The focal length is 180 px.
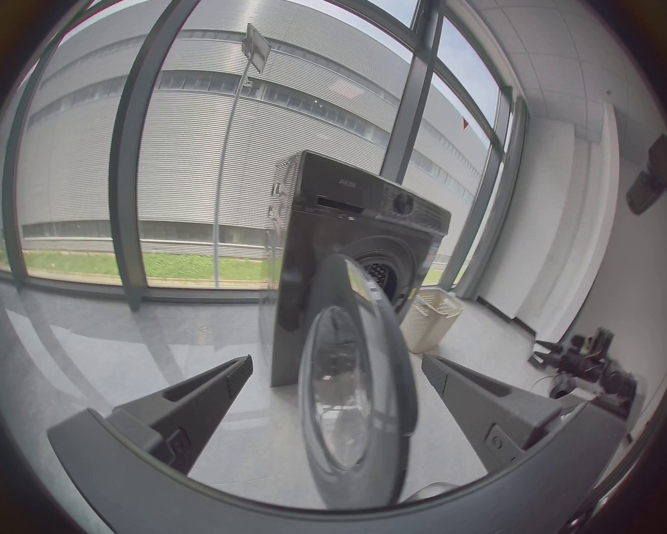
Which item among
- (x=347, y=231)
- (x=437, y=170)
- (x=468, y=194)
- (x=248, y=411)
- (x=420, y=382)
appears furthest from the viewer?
(x=468, y=194)

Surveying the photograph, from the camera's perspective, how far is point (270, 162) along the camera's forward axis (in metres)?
0.826

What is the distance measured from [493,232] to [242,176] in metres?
2.636

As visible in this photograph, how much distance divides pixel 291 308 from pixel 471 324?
192.7 cm

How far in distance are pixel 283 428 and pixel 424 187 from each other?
1.711 m

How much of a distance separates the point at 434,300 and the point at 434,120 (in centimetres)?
136.5

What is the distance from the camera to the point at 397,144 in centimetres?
97.5

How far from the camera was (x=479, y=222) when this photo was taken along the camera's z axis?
5.748ft

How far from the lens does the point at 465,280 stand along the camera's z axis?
6.583 feet

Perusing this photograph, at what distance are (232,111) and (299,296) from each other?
929 millimetres

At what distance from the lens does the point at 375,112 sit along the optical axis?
0.895m

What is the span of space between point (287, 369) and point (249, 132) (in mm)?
1072

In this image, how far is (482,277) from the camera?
6.694ft

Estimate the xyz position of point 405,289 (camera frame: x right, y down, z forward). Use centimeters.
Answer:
(28.6, 9.0, 67.6)

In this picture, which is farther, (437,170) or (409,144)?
(437,170)

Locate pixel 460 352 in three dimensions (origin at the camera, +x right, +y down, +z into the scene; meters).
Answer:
(0.970, 0.649, 1.105)

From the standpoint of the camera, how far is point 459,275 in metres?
2.094

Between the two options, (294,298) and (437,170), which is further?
(437,170)

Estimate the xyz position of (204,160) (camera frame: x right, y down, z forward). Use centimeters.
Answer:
(-62.6, -51.8, 68.7)

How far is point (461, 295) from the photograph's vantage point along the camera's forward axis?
2.062m

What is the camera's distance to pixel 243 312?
39.02 inches

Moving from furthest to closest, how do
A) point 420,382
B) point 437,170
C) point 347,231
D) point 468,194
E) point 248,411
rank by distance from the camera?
point 468,194, point 437,170, point 420,382, point 248,411, point 347,231

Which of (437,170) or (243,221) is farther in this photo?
(437,170)
